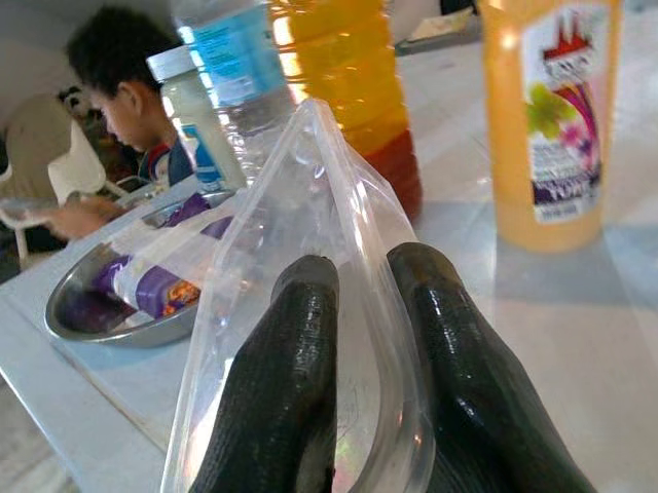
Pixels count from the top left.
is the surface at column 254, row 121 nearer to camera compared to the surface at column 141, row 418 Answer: no
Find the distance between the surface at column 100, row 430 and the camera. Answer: Estimated at 20.2 centimeters.
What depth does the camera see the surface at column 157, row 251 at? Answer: About 27.1 centimeters from the camera.
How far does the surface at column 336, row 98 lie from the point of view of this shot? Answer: 21.6 centimeters, roughly.
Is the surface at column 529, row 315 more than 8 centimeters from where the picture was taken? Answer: yes
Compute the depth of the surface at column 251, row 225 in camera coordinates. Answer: About 20.0 centimeters from the camera.
